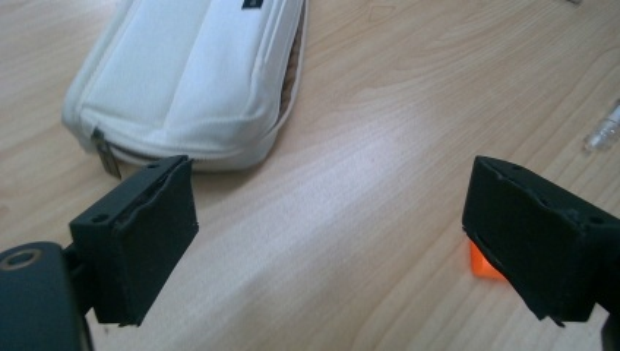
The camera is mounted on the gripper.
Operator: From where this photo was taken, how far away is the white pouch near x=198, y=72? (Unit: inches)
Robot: Roughly 6.7 in from the viewpoint.
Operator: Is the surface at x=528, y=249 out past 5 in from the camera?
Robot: no
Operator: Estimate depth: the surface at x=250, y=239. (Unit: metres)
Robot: Maybe 0.174 m.
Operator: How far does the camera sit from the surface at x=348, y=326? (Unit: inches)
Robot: Estimated at 6.2 in.
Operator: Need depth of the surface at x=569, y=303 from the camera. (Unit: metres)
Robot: It's 0.065 m away.
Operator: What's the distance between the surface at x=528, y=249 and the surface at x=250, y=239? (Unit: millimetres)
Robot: approx 132 mm
